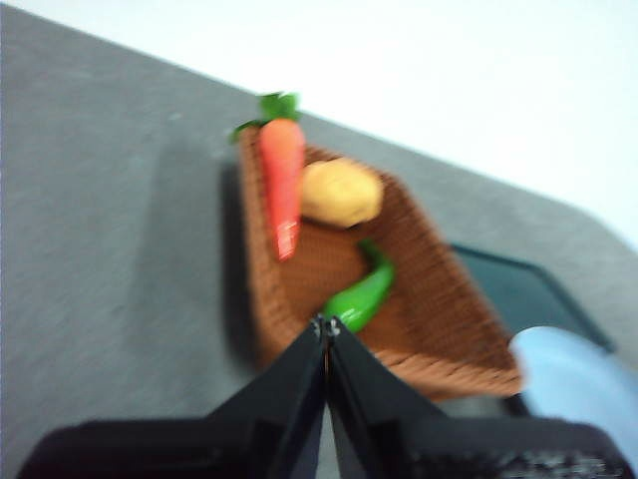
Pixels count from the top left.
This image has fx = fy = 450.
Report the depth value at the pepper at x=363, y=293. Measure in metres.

0.329m.

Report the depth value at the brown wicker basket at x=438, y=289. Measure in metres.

0.386m.

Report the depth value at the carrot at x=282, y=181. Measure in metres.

0.390m.

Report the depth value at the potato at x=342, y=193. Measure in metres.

0.423m.

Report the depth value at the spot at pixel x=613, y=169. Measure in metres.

1.050m.

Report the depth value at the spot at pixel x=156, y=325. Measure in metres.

0.278m.

